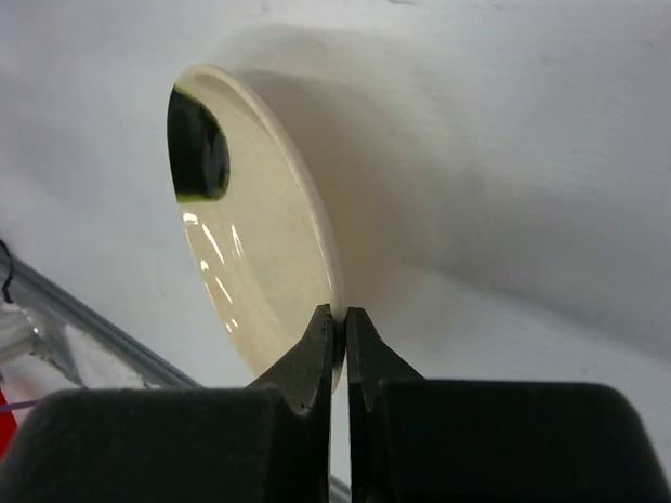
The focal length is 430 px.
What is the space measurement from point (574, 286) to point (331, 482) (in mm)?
111

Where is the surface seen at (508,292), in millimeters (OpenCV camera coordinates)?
(65, 15, 158)

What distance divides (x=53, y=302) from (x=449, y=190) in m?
0.48

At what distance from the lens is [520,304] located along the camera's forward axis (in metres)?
0.16

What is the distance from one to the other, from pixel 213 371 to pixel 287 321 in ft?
0.49

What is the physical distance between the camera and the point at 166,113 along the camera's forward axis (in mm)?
242

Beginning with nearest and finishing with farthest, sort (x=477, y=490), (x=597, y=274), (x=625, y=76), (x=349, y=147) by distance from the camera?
1. (x=477, y=490)
2. (x=625, y=76)
3. (x=597, y=274)
4. (x=349, y=147)

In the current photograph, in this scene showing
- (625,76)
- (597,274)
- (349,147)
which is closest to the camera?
(625,76)

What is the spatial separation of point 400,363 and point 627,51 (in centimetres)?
10.6

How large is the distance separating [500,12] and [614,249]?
0.08 metres

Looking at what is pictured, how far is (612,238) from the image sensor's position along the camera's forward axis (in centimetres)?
13.1

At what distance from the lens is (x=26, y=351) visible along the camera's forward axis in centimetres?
51.0

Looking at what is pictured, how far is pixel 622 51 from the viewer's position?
4.52 inches

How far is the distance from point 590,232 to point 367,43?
0.10 m

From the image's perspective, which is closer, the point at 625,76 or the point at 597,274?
the point at 625,76

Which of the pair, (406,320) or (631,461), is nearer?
(631,461)

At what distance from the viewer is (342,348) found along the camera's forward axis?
10.2 centimetres

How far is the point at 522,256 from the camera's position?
0.15 metres

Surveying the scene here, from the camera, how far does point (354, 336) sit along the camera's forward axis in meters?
0.11

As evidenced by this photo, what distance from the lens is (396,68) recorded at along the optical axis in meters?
0.15

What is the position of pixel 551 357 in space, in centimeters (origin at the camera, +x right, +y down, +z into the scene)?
(8.1, 4.0, 15.7)

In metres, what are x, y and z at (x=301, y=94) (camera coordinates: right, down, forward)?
(-0.015, -0.067, 0.182)

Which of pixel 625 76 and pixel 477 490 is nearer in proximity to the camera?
pixel 477 490
